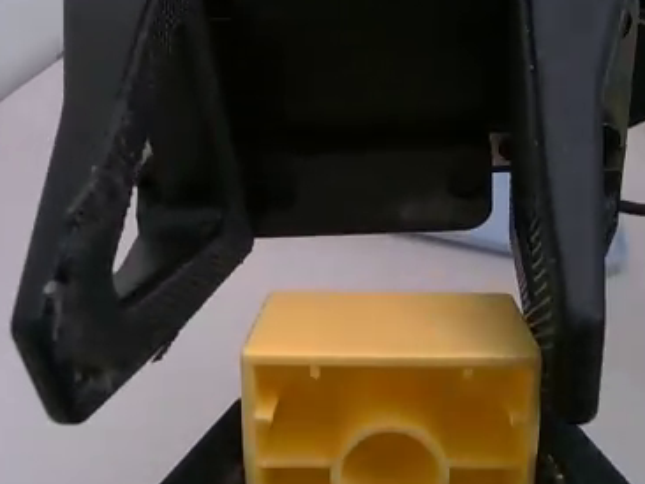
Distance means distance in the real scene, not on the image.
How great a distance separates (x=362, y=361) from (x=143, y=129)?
0.046 meters

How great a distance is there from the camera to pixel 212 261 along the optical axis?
123mm

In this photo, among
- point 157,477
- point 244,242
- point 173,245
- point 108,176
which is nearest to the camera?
point 108,176

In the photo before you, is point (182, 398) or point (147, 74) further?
point (182, 398)

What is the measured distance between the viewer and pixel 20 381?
0.400 metres

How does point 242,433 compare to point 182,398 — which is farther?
point 182,398

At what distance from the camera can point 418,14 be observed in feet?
0.401

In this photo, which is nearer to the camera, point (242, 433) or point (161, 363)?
point (242, 433)

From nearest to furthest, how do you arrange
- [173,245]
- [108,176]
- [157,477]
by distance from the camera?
1. [108,176]
2. [173,245]
3. [157,477]

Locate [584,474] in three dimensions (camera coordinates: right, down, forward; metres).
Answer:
(0.026, 0.023, 0.068)

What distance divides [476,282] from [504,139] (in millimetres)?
381

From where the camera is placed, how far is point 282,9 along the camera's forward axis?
4.88 inches

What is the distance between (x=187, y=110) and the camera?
12.1 cm

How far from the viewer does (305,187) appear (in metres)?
0.143

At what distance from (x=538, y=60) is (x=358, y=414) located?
0.046m

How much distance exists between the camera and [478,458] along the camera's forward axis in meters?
0.073

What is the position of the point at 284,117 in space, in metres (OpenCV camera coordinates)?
(-0.007, -0.025, 0.137)

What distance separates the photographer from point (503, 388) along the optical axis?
7.2 centimetres

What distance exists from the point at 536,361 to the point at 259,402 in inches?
1.15

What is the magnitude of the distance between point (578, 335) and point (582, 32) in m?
0.041

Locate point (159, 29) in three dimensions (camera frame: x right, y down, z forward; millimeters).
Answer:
(-24, -31, 101)

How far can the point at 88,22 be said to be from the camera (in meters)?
0.099

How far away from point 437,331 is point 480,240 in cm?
47.2
